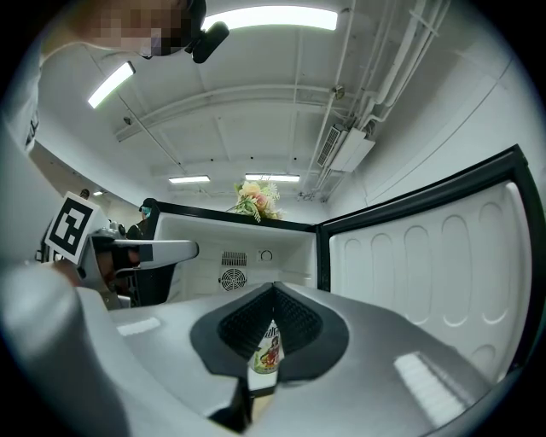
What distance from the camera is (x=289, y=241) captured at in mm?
385

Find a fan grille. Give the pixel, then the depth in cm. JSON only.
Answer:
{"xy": [232, 279], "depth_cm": 40.8}

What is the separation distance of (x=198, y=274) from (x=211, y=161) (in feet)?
11.058

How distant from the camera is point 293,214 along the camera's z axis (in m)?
4.090

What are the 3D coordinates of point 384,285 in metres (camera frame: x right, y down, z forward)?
(0.181, 0.111, 0.158)

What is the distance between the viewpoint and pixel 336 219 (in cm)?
27.5

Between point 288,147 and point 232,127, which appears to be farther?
point 288,147

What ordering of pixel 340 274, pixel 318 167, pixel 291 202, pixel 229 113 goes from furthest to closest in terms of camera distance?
pixel 291 202, pixel 318 167, pixel 229 113, pixel 340 274

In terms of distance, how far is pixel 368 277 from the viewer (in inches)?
7.37

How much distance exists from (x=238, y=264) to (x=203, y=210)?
0.270 meters

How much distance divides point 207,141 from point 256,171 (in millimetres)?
1425

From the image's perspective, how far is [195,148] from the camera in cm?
259.2

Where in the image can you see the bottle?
[266,353]

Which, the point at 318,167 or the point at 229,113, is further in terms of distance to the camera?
the point at 318,167

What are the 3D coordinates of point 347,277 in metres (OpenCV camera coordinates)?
(0.150, 0.122, 0.227)

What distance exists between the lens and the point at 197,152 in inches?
105.98

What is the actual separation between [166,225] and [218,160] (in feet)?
11.040

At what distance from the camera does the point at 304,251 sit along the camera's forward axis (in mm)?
359

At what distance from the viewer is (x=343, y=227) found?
0.251 meters
